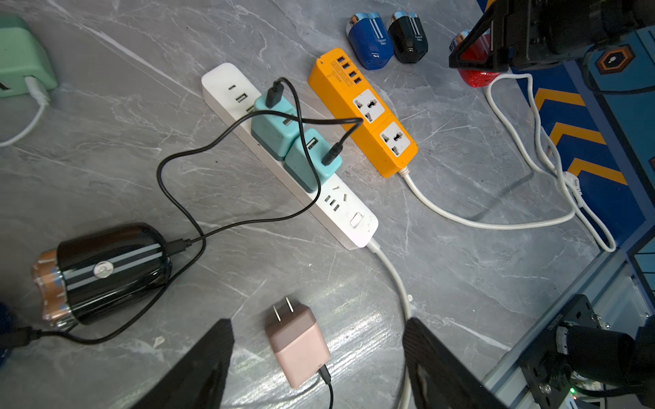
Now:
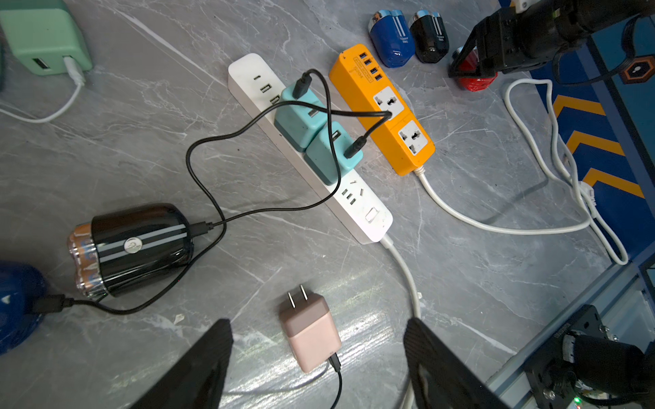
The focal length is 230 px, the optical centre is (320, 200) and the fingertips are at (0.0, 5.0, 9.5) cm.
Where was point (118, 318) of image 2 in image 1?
[92, 347]
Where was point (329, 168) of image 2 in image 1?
[308, 176]
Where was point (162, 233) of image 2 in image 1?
[135, 254]
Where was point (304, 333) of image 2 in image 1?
[291, 346]
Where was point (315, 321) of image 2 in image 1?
[302, 333]
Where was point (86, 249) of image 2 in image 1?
[52, 277]
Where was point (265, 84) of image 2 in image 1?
[240, 93]
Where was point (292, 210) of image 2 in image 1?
[275, 220]
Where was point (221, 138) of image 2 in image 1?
[194, 152]
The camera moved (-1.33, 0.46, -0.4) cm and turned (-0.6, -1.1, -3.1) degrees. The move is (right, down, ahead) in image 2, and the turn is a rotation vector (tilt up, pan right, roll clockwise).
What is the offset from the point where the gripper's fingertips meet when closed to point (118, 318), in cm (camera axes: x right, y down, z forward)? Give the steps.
Match in image 1: (92, 347)
Lens distortion: small
Corrected for the turn = (92, 347) rotated by (0.6, 1.1, 3.1) degrees = (95, 329)
Shift in x = 95 - 118 = -23 px
Pixels from centre = 95 - 320 = -225 px
Depth = (focal length · move right - pixels from centre · move ahead) / shift = (230 · (-1.33) - (-225) · (-0.4)) / (-23) = (-305.9 - 90) / (-23) = -395.9 / (-23) = 17.2 cm
Right of the camera ≈ -15.2 cm
Down from the camera ≈ 8.3 cm
Offset = (right, down, depth) - fingertips = (-15.2, 8.3, 17.2) - (0.0, 5.0, 9.5) = (-15.2, 3.3, 7.7) cm
Between the fingers? no
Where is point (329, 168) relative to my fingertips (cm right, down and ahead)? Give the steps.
Match in image 1: (308, 176)
Lens distortion: small
Corrected for the turn = (308, 176) rotated by (0.6, 1.1, 3.1) degrees = (314, 173)
Shift in x = 314 - 329 = -15 px
Pixels from centre = 314 - 320 = -6 px
Depth = (focal length · move right - pixels from centre · move ahead) / shift = (230 · (-1.33) - (-6) · (-0.4)) / (-15) = (-305.9 - 2.4) / (-15) = -308.3 / (-15) = 20.6 cm
Right of the camera ≈ 0.8 cm
Down from the camera ≈ -2.7 cm
Offset = (right, down, depth) - fingertips = (0.8, -2.7, 20.6) - (0.0, 5.0, 9.5) = (0.8, -7.7, 11.1) cm
Between the fingers? no
